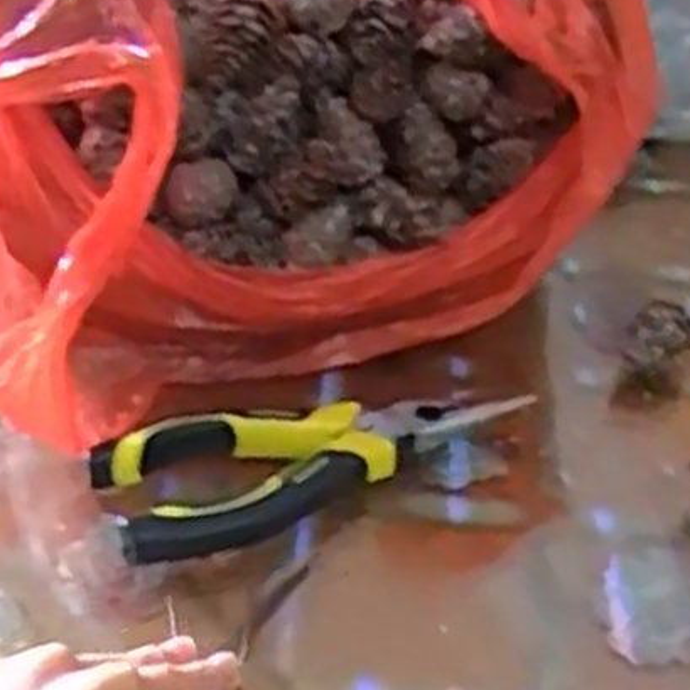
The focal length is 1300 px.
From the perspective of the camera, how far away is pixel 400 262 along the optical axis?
1.517 ft

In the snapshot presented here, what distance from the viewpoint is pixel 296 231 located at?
18.00 inches

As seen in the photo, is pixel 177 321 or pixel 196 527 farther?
pixel 177 321

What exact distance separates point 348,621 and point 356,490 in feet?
0.179

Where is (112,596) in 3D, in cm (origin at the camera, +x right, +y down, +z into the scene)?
(-7.1, 7.6, 39.6)

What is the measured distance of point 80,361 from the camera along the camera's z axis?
45.9 cm

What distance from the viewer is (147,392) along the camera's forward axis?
1.559 feet

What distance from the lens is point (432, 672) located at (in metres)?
0.382

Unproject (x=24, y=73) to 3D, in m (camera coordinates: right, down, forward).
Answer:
(-0.107, -0.091, 0.428)

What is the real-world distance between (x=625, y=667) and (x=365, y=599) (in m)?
0.079

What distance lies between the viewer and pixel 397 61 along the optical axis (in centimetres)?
46.7

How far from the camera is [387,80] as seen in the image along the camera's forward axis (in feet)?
1.530

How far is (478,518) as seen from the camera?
1.441 feet

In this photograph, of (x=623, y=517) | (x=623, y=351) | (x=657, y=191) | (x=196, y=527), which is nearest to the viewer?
(x=196, y=527)

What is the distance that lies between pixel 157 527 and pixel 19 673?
4.65 inches

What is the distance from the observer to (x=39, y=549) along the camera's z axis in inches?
16.31

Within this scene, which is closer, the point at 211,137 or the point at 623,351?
the point at 211,137

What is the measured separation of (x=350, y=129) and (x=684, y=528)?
179 millimetres

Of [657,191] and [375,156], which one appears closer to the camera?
[375,156]

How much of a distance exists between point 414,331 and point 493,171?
0.214ft

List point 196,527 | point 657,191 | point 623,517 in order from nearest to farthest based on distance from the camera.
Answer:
point 196,527 < point 623,517 < point 657,191

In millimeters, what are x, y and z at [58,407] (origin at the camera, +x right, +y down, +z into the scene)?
(-98, 21, 439)

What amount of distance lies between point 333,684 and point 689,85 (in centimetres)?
38.5
